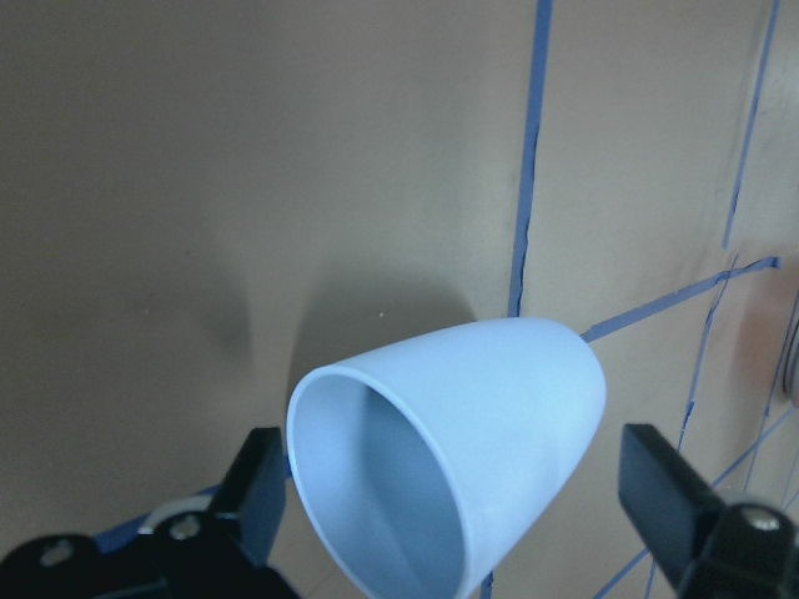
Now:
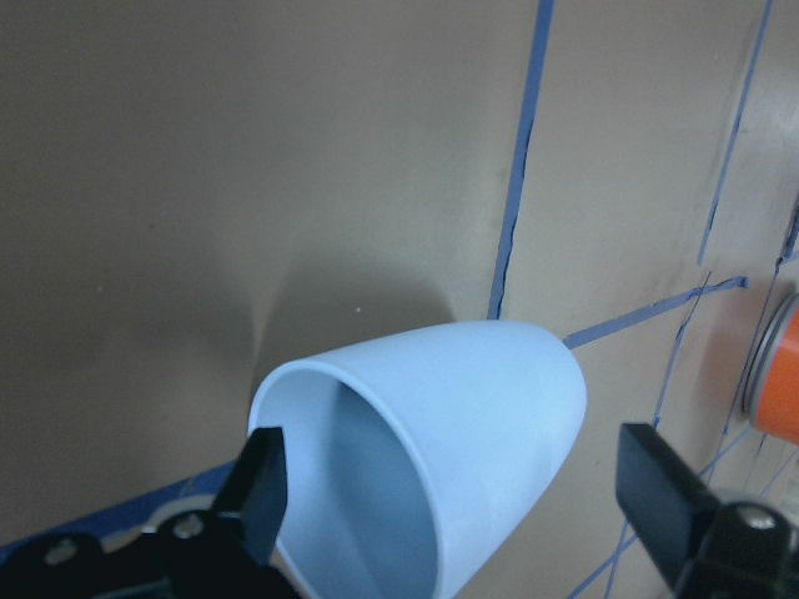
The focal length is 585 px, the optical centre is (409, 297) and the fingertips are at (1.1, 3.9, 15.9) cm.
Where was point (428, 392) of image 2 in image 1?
[446, 391]
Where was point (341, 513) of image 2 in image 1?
[373, 507]
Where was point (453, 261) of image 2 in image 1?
[470, 263]
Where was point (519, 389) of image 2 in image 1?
[535, 384]
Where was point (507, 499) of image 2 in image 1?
[528, 488]
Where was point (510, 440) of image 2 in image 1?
[526, 433]
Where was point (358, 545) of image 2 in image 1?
[395, 534]
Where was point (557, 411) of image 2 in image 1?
[575, 404]
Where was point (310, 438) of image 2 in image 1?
[343, 438]
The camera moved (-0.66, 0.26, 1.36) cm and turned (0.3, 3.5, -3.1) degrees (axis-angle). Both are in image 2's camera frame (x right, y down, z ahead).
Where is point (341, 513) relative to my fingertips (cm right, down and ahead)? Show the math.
In image 1: (373, 507)
Lens distortion: small, but the shift is too small to rely on once the turn is undone
Estimated depth ~ 19.0 cm
Right of the camera = (x - centre x) * depth / focal length = (341 - 409) * 19.0 / 585 = -2.2 cm
Down from the camera = (y - centre y) * depth / focal length = (513 - 297) * 19.0 / 585 = 7.0 cm
From the fingertips = (right, down, depth) - fingertips = (-2.2, 7.0, 19.0) - (1.1, 3.9, 15.9) = (-3.3, 3.1, 3.1) cm
Would the fingertips close on that exact spot? no
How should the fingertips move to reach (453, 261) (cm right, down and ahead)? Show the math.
In image 1: (470, 263)
Lens distortion: small, but the shift is too small to rely on once the turn is undone
Estimated depth ~ 22.9 cm
Right of the camera = (x - centre x) * depth / focal length = (453 - 409) * 22.9 / 585 = 1.7 cm
Down from the camera = (y - centre y) * depth / focal length = (261 - 297) * 22.9 / 585 = -1.4 cm
From the fingertips = (right, down, depth) - fingertips = (1.7, -1.4, 22.9) - (1.1, 3.9, 15.9) = (0.6, -5.3, 7.0) cm
Would the fingertips close on that exact spot? no
